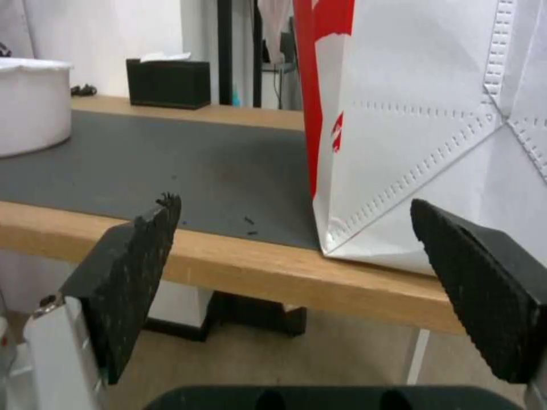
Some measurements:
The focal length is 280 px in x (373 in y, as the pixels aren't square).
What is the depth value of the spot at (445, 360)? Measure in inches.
46.8in
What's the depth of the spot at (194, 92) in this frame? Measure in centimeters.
78.0cm
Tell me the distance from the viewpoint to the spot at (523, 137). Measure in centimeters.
19.0cm
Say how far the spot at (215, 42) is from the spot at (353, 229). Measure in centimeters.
106.8cm
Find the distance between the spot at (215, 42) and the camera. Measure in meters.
1.124m
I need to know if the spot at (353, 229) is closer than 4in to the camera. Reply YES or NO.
NO
